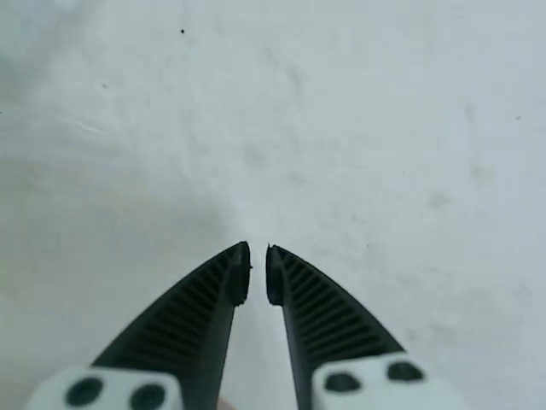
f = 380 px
<question>How far is the surface at [147, 358] from where the picture was taken?</question>
<answer>8.6 cm</answer>
<question>Please report the distance between the lens and the surface at [6, 366].</question>
<answer>17.3 cm</answer>
<question>Depth-wise, which is further back, the surface at [123, 362] or the surface at [4, 34]?</question>
<answer>the surface at [4, 34]</answer>
<question>Tell me the distance from the viewpoint to the surface at [114, 397].</question>
<answer>7.0 cm</answer>
<question>Find the distance between the surface at [139, 352] and the camera.</question>
<answer>8.7 cm</answer>
